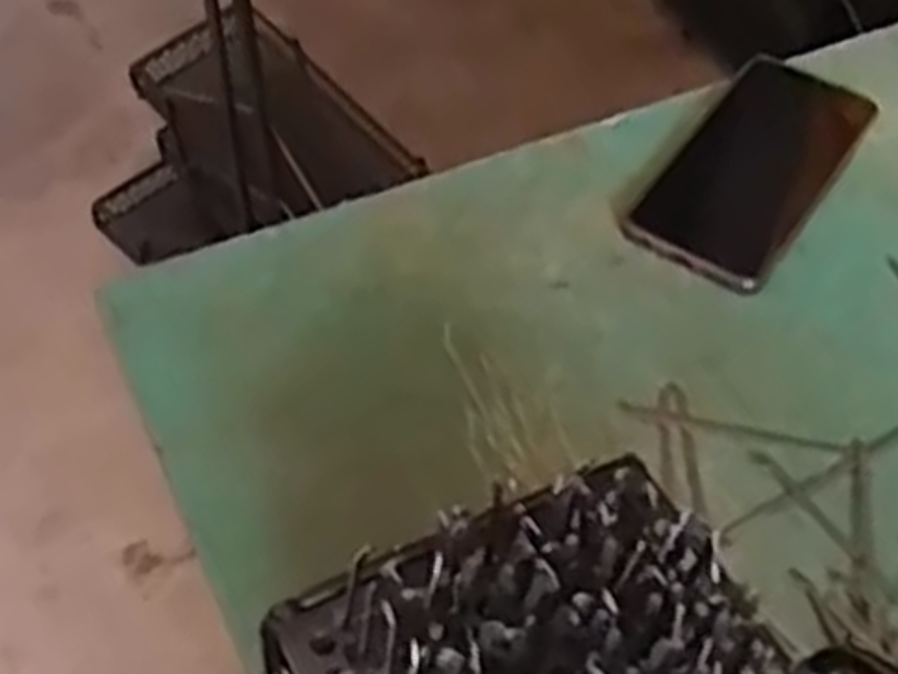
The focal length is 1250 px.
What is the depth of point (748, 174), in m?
0.65
